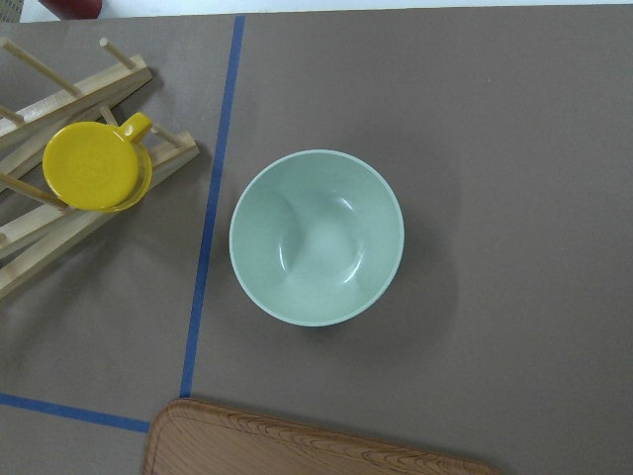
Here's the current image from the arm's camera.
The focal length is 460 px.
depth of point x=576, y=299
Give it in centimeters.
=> 35.3
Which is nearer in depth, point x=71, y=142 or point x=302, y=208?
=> point x=71, y=142
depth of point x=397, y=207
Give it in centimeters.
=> 33.3
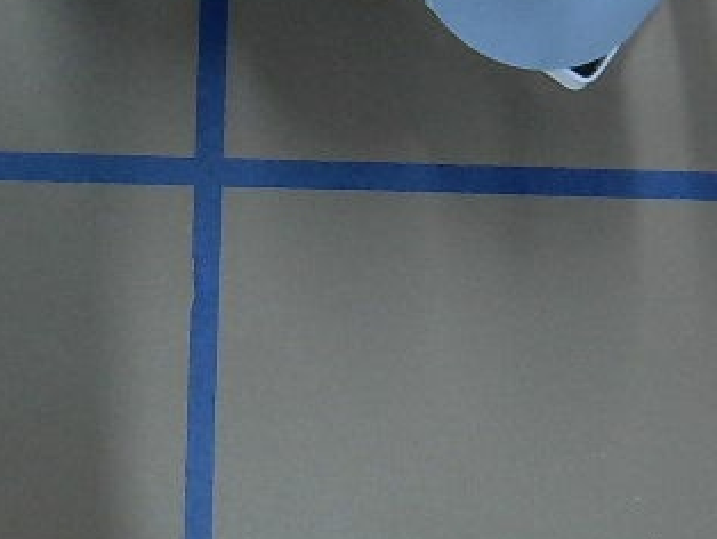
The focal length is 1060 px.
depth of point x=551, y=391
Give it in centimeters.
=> 37.8
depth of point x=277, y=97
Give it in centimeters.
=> 37.5
